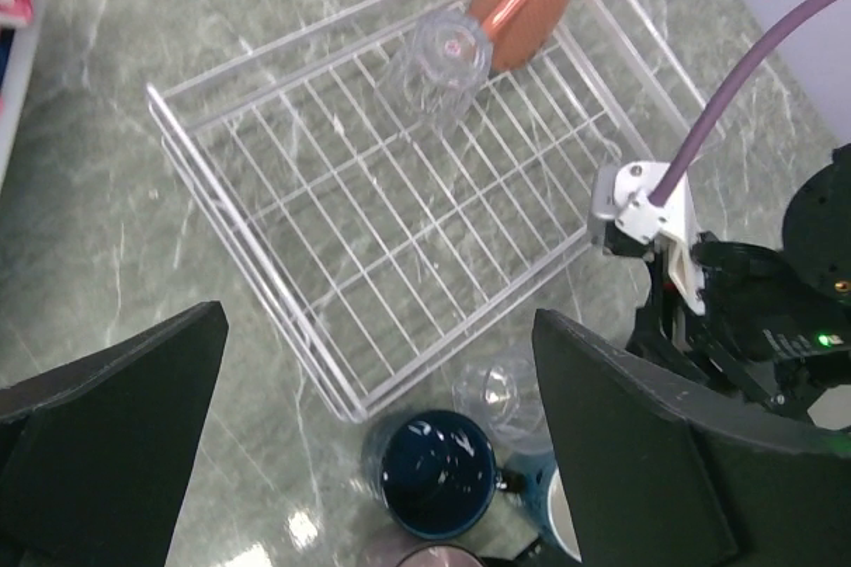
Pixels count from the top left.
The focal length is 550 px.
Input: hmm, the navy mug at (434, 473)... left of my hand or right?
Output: right
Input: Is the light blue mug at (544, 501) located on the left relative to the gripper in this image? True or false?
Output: false
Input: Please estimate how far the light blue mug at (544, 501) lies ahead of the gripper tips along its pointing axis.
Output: 3.3 centimeters
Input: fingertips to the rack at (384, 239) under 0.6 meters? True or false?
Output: true
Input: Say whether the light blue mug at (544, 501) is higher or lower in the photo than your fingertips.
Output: lower
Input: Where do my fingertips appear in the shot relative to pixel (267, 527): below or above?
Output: above
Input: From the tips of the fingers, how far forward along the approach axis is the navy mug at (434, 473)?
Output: 6.6 centimeters
